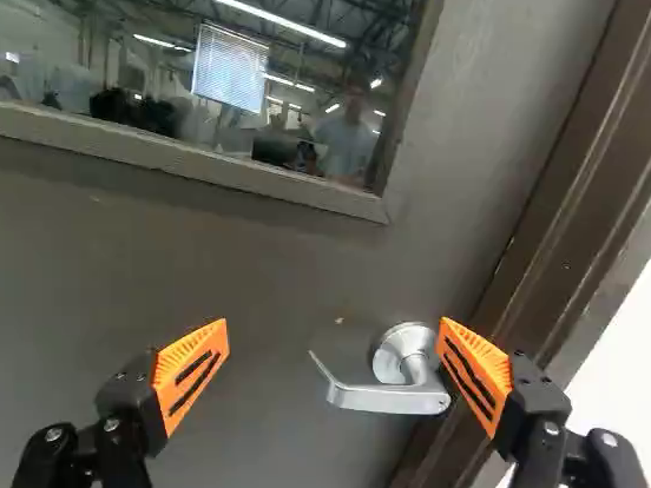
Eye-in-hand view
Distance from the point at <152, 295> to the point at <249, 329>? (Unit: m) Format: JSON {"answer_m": 0.093}
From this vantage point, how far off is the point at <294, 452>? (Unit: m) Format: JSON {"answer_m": 0.338}
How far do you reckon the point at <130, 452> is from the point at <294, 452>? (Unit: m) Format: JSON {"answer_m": 0.315}
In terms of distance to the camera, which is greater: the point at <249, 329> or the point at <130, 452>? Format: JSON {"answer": "point at <249, 329>"}
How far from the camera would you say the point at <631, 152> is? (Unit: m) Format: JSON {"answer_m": 0.217}
